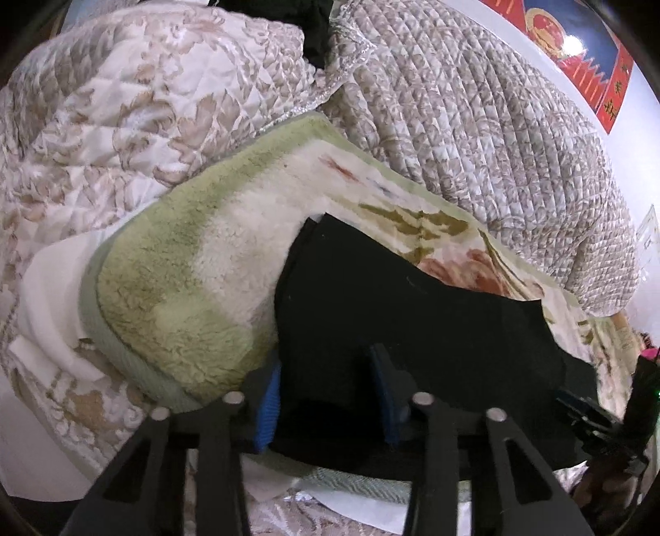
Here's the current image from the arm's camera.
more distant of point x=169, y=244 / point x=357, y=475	point x=169, y=244
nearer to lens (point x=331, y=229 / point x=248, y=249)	point x=248, y=249
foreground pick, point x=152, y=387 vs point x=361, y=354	point x=152, y=387
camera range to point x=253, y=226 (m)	0.161
